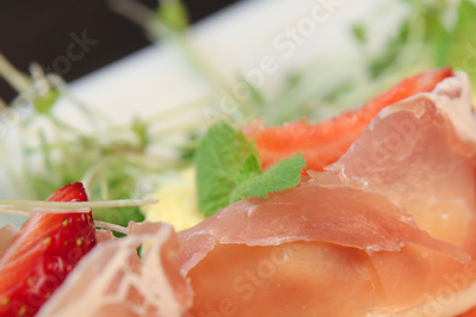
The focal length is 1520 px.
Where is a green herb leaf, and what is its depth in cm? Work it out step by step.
Location: (236, 169)
Edge pixels: (196, 167), (300, 174)
Size in pixels = sqrt((300 - 196)^2 + (174 - 167)^2) = 104 px
True size ≈ 1.7 cm
Distance = focal length * true size / size in pixels = 1520 * 1.7 / 104 = 24.8 cm
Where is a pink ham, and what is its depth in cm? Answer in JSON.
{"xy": [350, 244], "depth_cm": 24.3}
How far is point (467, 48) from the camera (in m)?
0.296
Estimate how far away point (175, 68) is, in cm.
33.9
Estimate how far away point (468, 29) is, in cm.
29.6
